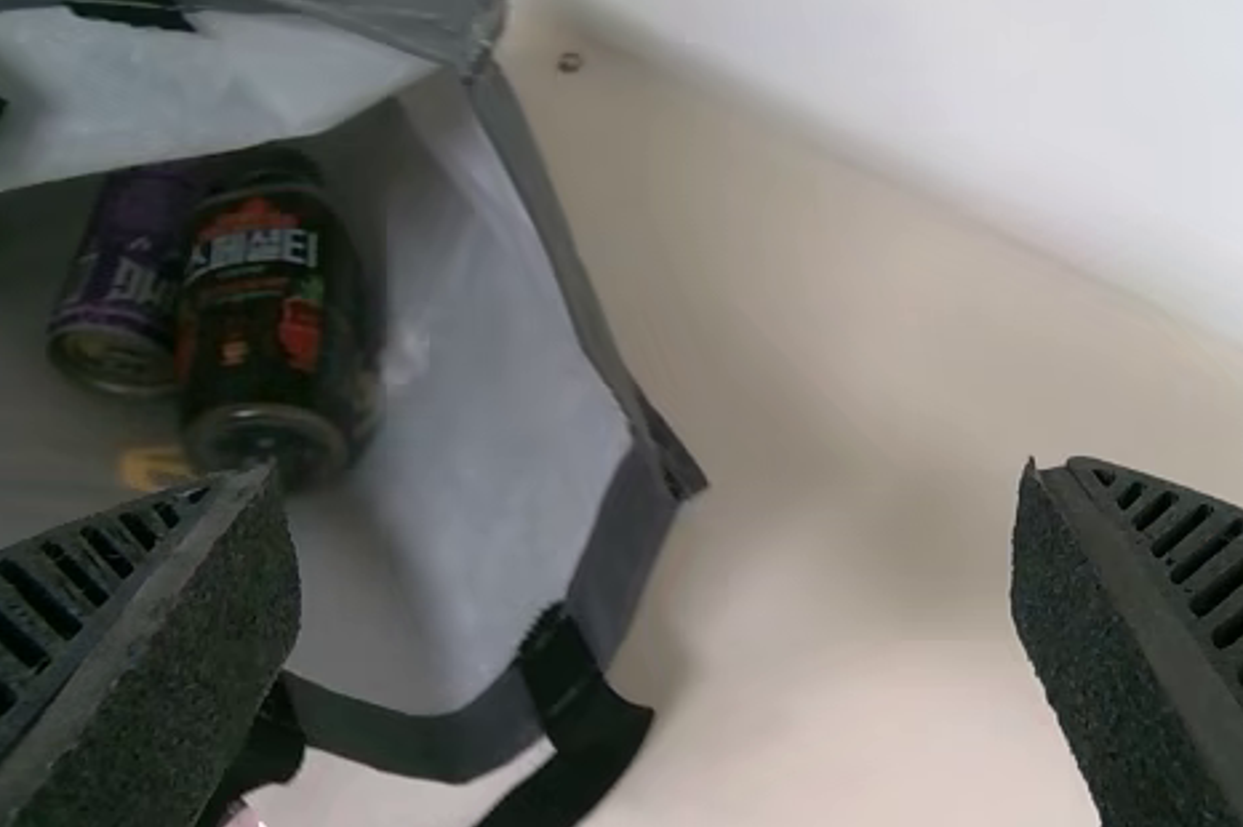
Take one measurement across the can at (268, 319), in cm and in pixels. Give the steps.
True span ≈ 7.2 cm
Edge pixels: (180, 325), (363, 313)
Apparent span = √((363 - 180)² + (325 - 313)²) = 183 px
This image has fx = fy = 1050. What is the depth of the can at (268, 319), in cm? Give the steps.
Distance = focal length · true span / apparent span = 1050 · 7.2 / 183 = 41.3 cm
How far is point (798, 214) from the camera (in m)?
0.495
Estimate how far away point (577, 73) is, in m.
0.571
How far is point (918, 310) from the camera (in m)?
0.455
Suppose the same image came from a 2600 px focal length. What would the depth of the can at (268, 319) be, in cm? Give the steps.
Distance = focal length · true span / apparent span = 2600 · 7.2 / 183 = 102.3 cm
